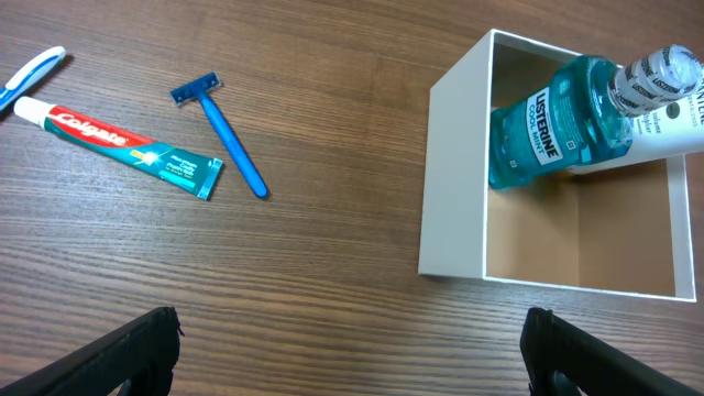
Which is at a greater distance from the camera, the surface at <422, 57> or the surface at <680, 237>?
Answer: the surface at <422, 57>
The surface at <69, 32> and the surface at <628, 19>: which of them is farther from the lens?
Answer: the surface at <628, 19>
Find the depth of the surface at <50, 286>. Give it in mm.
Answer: about 256 millimetres
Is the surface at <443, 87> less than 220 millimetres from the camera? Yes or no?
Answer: no
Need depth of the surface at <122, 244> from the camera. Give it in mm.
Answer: about 271 millimetres
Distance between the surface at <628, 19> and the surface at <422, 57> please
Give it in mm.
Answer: about 306 millimetres
